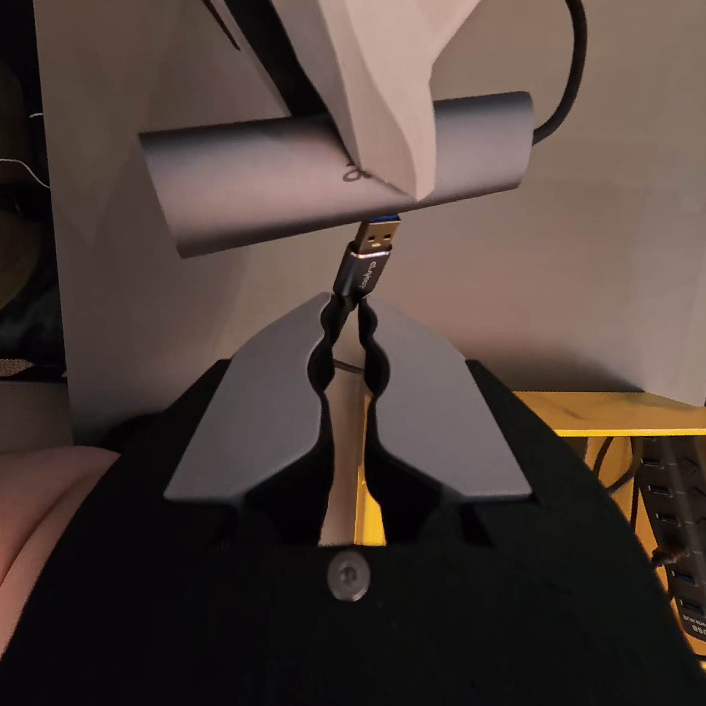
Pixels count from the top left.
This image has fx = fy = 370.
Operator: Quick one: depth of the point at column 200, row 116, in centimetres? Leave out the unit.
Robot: 25.0
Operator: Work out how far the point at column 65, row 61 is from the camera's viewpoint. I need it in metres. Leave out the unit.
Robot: 0.231
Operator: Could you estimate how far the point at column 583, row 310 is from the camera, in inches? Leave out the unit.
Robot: 13.0
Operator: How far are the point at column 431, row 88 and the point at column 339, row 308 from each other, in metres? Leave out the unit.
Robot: 0.237
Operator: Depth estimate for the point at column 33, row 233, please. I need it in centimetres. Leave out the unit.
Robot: 34.1
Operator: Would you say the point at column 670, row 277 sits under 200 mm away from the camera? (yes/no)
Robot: no
